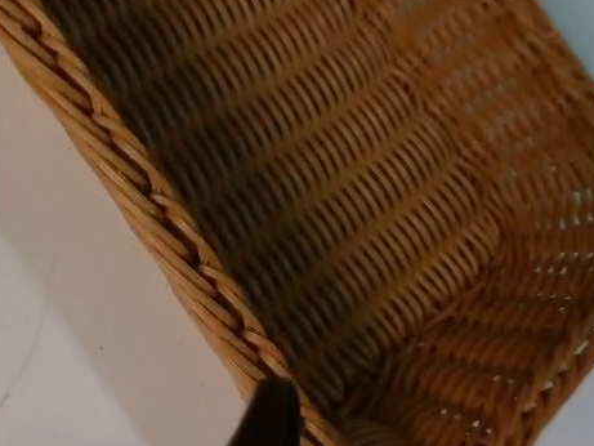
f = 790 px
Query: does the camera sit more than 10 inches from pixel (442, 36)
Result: yes
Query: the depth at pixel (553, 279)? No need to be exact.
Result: 32 centimeters
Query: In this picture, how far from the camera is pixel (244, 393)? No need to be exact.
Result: 23 centimeters
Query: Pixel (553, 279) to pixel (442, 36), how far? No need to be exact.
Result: 11 centimeters
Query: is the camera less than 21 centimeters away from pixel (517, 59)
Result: no
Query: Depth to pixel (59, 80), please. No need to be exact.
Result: 21 centimeters
